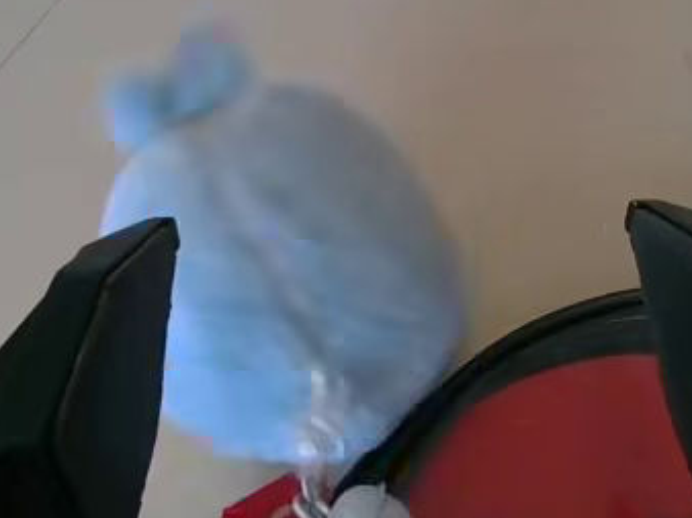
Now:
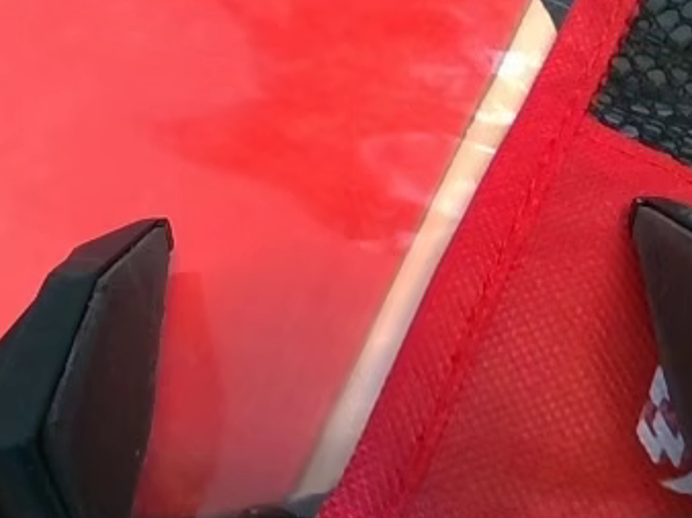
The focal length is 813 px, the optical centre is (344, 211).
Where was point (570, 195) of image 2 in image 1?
out of view
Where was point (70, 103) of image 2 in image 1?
out of view
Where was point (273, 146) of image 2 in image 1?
out of view
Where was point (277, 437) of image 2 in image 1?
out of view
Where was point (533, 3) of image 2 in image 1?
out of view
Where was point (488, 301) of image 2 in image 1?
out of view
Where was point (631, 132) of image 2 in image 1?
out of view
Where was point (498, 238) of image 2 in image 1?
out of view
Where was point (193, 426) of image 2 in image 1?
out of view
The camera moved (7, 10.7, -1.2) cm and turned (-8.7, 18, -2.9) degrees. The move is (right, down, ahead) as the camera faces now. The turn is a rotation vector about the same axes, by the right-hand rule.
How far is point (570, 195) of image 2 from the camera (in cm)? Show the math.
Match in image 1: out of view, so can't triangulate
Depth by eye ≈ 12.9 cm
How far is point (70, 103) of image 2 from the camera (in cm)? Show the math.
Match in image 1: out of view, so can't triangulate
Depth by eye ≈ 15.0 cm
